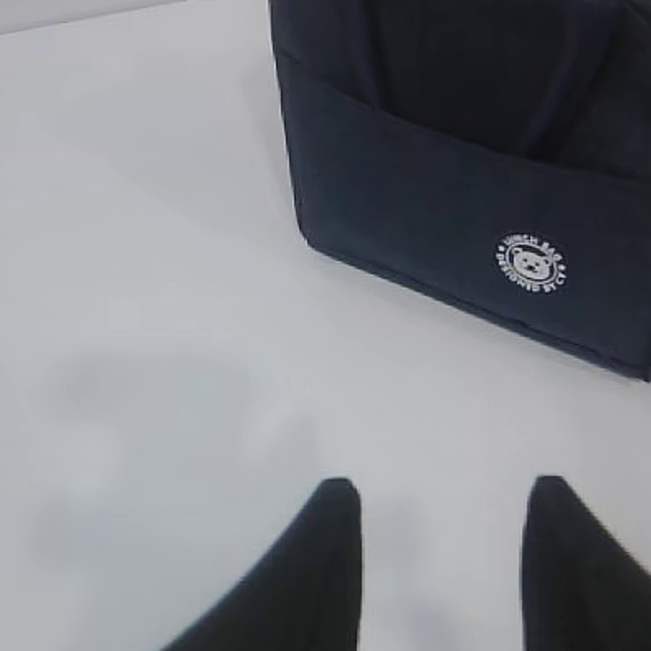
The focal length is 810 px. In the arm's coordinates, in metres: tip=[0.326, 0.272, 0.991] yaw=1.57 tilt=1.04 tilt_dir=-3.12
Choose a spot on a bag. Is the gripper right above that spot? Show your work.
Bag: pixel (524, 118)
Going straight down, the gripper lands: below the image
Error right in the image ~ 0.032 m
Error up in the image ~ 0.215 m
Image right, in the arm's axes = (cos(yaw), sin(yaw)) = (cos(1.57), sin(1.57)) = (0.001, 1.000)
Image up, in the arm's axes = (-sin(yaw), cos(yaw)) = (-1.000, 0.001)
Move = error right * image right + error up * image up = 0.032 * (0.001, 1.000) + 0.215 * (-1.000, 0.001) = (-0.215, 0.032) m
New position = tip + move = (0.326, 0.272) + (-0.215, 0.032) = (0.111, 0.304) m
Length of the move = sqrt((-0.215)**2 + 0.032**2) = 0.217 m
Lined up (within 0.02 m)? 0.217 >= 0.02, so no
